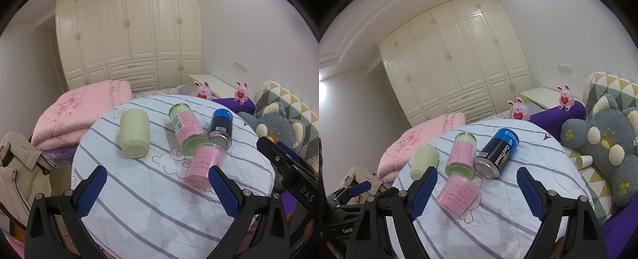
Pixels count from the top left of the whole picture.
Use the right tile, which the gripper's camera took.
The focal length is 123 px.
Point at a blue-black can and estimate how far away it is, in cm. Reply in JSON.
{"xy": [497, 152], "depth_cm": 24.4}
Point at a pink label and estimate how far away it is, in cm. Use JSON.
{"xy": [462, 157], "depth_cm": 26.5}
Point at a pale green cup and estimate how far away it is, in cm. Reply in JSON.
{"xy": [424, 161], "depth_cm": 31.5}
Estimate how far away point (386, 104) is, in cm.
261.2
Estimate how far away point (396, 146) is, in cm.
112.6
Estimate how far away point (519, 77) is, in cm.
182.3
